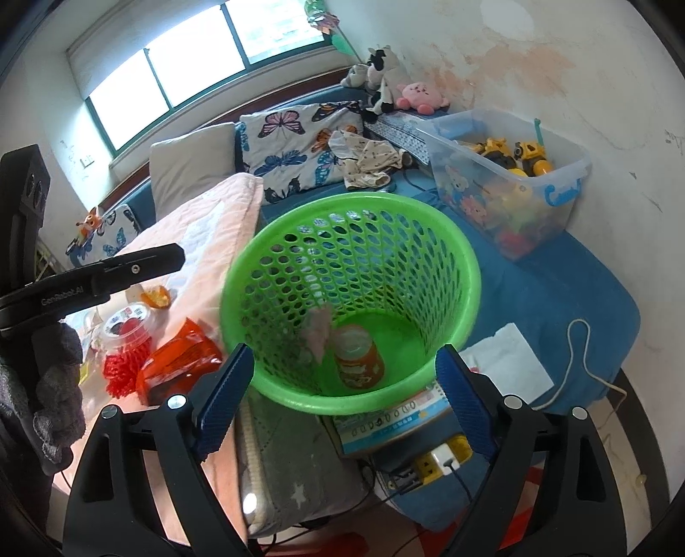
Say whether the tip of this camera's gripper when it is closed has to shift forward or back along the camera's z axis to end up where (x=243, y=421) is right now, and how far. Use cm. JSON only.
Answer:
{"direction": "forward", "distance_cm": 6.0}

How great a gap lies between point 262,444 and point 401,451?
304 millimetres

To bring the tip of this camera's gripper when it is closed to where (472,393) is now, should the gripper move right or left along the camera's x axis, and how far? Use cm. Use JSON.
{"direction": "right", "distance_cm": 4.3}

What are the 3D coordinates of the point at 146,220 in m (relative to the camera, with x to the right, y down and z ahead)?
(-1.129, -0.318, 1.168)

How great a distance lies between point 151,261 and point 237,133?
1.248m

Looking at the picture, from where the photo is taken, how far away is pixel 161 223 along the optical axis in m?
0.570

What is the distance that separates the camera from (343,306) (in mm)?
473

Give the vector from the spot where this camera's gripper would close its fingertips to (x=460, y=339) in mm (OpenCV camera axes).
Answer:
(90, 13, 59)

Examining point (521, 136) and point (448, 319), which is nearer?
point (448, 319)

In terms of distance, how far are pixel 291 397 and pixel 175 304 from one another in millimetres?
245

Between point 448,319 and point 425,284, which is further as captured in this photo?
point 425,284

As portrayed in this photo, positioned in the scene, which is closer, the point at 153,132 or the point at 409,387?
the point at 409,387

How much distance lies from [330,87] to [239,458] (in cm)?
151.9

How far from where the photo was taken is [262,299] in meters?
0.316

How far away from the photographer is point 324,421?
373 mm

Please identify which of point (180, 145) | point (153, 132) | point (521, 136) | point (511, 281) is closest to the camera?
point (511, 281)

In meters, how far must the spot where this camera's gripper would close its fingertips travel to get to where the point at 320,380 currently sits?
0.318

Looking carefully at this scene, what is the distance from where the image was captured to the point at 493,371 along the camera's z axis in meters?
0.409

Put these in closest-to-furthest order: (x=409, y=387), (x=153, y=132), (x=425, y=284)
(x=409, y=387) < (x=425, y=284) < (x=153, y=132)

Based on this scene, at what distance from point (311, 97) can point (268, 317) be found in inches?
48.64

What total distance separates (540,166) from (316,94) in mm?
1120

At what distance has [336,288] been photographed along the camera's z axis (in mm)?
441

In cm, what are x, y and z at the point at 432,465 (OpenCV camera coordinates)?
(14.1, 30.4, 32.6)

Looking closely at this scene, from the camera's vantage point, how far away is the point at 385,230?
1.165ft

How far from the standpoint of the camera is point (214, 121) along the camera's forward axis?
1.289m

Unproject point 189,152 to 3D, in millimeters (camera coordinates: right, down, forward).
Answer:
(-751, -596, 1012)

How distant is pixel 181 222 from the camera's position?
515mm
